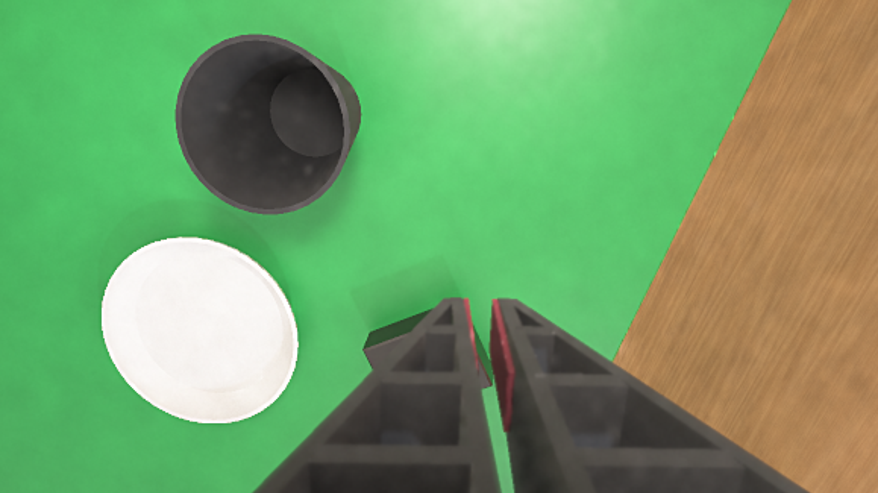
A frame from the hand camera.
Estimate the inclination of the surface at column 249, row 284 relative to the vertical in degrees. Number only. 89
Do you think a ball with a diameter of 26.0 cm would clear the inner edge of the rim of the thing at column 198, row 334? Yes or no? No.
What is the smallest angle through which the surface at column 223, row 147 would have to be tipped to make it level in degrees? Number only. 81
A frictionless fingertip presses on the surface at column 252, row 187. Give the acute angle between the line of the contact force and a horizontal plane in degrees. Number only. 9
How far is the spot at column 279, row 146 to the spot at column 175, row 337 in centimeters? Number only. 17.6
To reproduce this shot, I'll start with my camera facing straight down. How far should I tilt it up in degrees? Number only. 19
